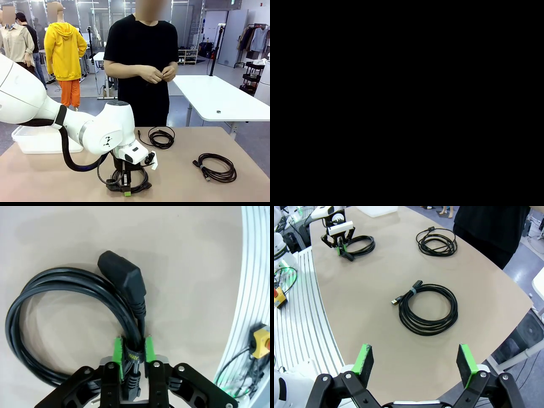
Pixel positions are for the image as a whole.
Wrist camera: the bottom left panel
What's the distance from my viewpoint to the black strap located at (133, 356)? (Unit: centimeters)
13.7 cm
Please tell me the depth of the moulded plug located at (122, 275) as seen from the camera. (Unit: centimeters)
9.6 cm
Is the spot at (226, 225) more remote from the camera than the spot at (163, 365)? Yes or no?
yes
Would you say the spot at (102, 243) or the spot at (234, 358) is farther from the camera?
the spot at (234, 358)
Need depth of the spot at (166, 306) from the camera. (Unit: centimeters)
14.9 cm
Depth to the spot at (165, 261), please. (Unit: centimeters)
13.4 cm
